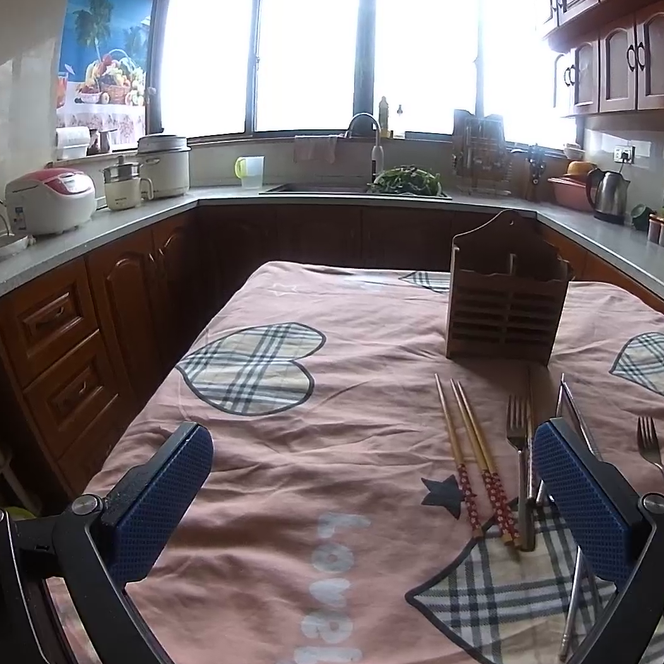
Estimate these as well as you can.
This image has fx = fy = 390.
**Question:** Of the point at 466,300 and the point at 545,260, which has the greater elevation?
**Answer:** point at 545,260

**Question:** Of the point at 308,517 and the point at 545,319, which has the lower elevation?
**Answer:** point at 308,517

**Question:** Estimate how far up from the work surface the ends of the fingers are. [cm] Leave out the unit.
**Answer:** 16.1

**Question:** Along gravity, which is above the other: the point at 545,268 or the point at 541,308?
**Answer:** point at 545,268

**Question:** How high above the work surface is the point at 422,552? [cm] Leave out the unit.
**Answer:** 0.0

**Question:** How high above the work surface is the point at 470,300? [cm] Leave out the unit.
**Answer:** 7.3

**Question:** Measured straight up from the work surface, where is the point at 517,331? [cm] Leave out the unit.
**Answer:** 3.8

